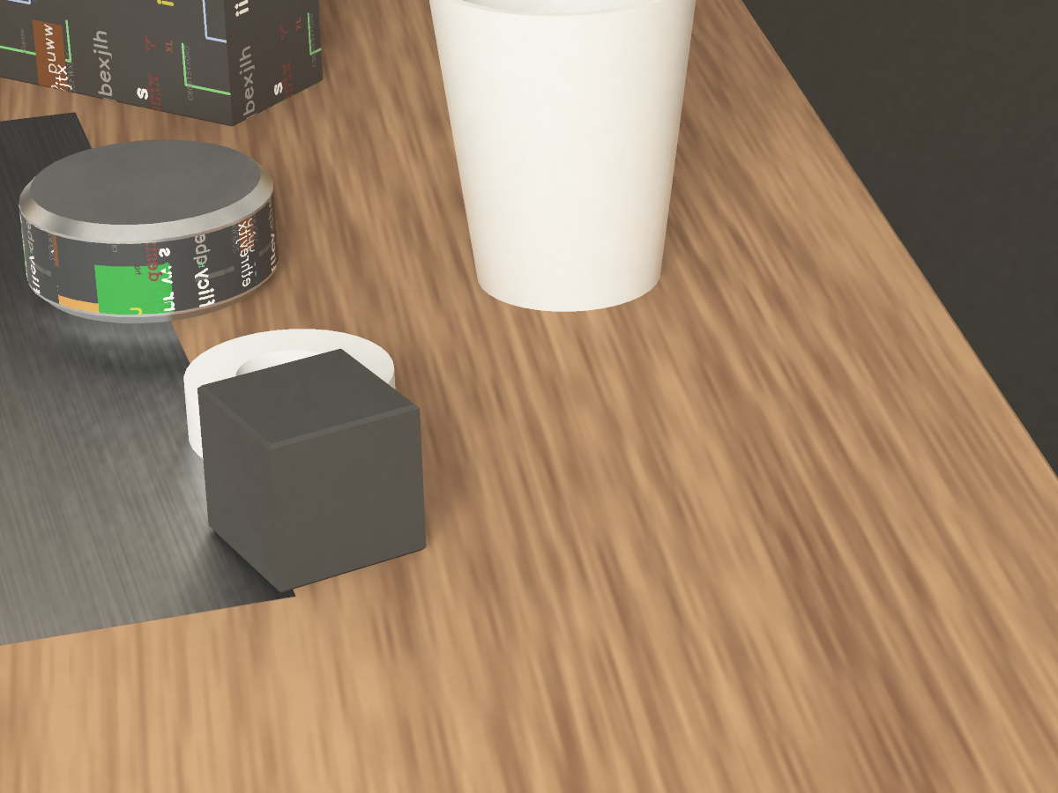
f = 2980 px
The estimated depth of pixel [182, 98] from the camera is 45.2in.
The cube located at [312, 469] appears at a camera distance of 31.6in.
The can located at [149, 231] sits 37.9in from the camera.
